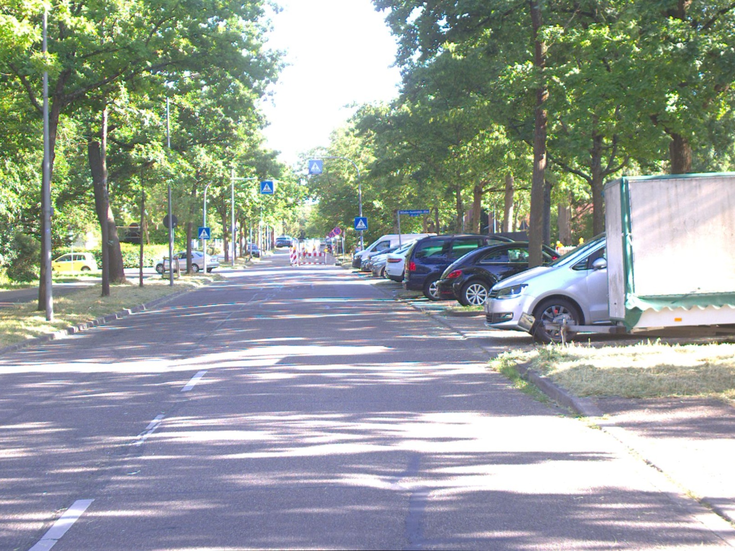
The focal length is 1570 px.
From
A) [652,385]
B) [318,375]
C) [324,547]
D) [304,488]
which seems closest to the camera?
[324,547]

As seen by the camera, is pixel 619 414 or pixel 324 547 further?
pixel 619 414

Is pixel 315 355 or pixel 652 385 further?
pixel 315 355

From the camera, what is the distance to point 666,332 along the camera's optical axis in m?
20.3

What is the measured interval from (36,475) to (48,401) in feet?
20.2

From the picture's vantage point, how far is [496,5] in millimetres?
34271

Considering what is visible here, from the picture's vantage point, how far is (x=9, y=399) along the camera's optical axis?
57.8ft

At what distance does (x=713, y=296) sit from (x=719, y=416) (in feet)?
22.2

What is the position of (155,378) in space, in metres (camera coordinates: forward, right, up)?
(19.60, -2.65, -1.28)

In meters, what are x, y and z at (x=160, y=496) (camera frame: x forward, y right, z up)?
(10.02, -1.32, -1.40)

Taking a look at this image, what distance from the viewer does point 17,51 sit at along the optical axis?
99.8 ft

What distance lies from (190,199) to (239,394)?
58266 millimetres

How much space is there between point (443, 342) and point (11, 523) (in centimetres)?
1626

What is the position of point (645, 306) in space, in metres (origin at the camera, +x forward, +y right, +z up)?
(20.05, 3.53, -0.40)

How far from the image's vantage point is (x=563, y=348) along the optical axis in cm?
2082

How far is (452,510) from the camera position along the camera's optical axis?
931 centimetres

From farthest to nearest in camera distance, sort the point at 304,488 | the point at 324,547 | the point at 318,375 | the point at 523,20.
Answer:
the point at 523,20, the point at 318,375, the point at 304,488, the point at 324,547

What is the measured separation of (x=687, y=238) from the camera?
66.0 feet

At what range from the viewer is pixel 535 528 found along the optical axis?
28.6 ft

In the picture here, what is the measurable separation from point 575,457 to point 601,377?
4.50 meters

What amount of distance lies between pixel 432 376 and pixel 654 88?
13.4 m

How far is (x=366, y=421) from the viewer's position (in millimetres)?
13897

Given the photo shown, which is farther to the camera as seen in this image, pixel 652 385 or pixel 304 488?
pixel 652 385
